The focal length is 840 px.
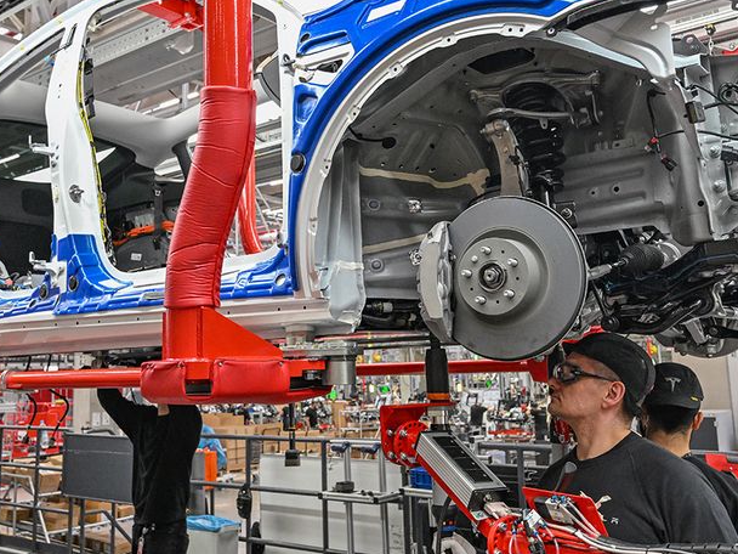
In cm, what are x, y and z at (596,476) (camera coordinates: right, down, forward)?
(53, 48, 214)

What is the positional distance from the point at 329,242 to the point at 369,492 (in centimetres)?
377

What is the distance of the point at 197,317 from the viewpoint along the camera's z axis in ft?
7.62

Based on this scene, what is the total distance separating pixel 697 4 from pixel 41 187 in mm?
4296

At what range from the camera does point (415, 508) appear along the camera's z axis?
210 inches

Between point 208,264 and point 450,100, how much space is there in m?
0.96

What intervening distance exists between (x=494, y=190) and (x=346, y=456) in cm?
390

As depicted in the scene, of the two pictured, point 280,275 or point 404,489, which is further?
point 404,489

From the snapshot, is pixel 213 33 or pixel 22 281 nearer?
pixel 213 33

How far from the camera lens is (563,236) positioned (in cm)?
219

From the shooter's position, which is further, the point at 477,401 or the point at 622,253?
the point at 477,401

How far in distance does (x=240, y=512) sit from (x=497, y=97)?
4.42m

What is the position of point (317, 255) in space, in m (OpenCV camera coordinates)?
(-0.16, -0.06, 2.46)

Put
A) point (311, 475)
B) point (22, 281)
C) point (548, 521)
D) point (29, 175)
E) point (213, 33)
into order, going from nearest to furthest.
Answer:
1. point (548, 521)
2. point (213, 33)
3. point (22, 281)
4. point (29, 175)
5. point (311, 475)

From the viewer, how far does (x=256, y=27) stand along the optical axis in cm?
620

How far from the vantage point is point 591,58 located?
2.29 m

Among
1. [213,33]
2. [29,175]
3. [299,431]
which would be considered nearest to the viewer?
[213,33]

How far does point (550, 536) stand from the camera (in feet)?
6.05

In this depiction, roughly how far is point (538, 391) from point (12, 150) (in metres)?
9.84

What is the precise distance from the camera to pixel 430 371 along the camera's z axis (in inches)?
119

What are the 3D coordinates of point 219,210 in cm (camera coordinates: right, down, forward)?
(-43, -19, 234)

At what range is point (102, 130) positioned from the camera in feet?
14.6

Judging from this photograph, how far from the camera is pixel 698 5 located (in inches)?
223
